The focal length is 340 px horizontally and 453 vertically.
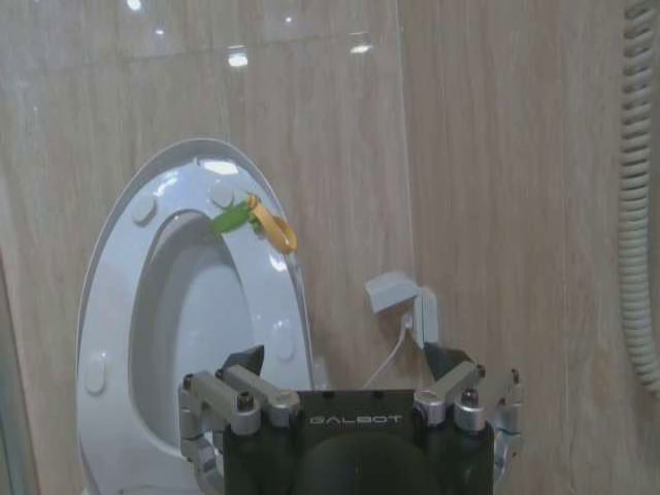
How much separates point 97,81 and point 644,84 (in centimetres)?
106.1

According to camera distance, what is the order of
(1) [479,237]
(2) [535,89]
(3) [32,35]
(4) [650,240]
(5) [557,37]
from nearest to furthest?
(4) [650,240] → (5) [557,37] → (2) [535,89] → (1) [479,237] → (3) [32,35]

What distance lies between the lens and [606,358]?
341 mm

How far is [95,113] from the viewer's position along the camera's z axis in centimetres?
85.8

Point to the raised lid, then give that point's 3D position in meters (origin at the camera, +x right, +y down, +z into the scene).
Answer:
(113, 268), at (-0.365, 0.020, 0.554)

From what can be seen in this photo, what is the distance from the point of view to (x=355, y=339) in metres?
0.98

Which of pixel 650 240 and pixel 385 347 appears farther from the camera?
pixel 385 347

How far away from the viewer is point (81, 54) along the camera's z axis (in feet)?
2.75

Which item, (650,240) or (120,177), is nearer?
(650,240)

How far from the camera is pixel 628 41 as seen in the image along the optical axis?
0.932 ft

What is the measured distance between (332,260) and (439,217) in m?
0.33

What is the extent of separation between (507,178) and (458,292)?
248 millimetres

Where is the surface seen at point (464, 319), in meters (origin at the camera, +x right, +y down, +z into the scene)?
(0.269, 0.101, 0.671)

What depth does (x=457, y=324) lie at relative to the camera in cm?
70.8

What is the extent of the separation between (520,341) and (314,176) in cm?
61.3

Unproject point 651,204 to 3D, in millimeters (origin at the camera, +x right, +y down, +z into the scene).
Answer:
(262, -30, 269)

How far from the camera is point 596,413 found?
14.11 inches

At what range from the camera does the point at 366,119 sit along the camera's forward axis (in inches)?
36.55
